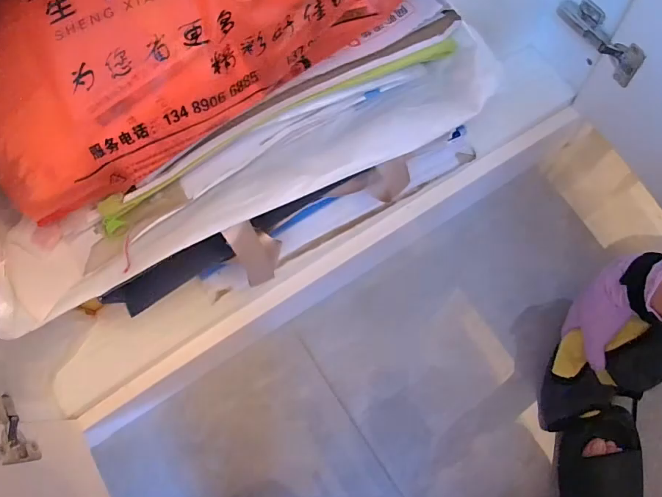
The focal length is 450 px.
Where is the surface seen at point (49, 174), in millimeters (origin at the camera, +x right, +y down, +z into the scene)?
(-188, -54, 259)

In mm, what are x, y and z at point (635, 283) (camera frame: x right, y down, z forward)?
(279, 26, 345)

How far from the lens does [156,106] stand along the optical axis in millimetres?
252

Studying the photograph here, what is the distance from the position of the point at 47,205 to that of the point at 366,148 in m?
0.251

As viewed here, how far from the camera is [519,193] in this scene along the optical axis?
1.925ft

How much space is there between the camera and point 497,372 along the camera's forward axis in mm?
525

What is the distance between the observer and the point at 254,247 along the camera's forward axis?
37.9cm

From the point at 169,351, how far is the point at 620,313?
48.0 cm

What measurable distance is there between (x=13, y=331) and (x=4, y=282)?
4.8 centimetres

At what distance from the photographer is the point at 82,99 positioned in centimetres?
23.0

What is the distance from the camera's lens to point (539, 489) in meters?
0.469

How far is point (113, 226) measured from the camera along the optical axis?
0.318 meters

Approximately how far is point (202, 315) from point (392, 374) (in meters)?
0.243

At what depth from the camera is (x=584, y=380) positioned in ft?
1.493

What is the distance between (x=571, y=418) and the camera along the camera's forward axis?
461 mm

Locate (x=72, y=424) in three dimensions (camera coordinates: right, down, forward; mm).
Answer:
(-306, 202, 440)
